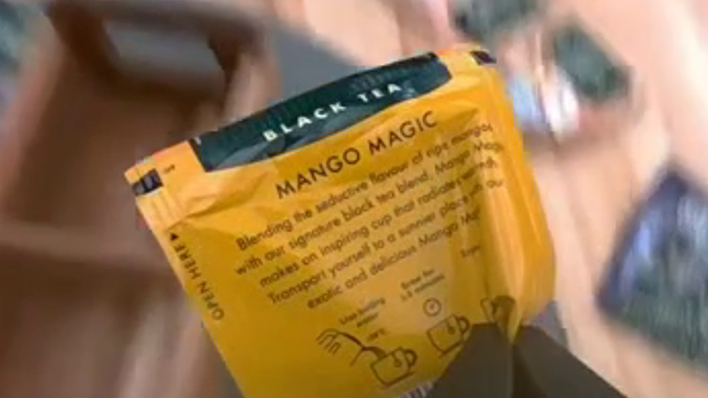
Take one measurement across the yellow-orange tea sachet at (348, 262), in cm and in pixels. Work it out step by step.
Physical size ~ 5.6 cm
Edges: (213, 339), (526, 162)
Size in the image = sqrt((526 - 213)**2 + (339 - 162)**2) = 360 px
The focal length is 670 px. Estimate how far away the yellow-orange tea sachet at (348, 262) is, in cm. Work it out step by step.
Depth = focal length * physical size / size in the image = 670 * 5.6 / 360 = 10.4 cm
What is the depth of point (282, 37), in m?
0.294
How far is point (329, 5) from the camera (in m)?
0.307
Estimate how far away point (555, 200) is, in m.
0.288
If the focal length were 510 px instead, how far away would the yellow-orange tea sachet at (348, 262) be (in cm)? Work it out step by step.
Depth = focal length * physical size / size in the image = 510 * 5.6 / 360 = 7.9 cm
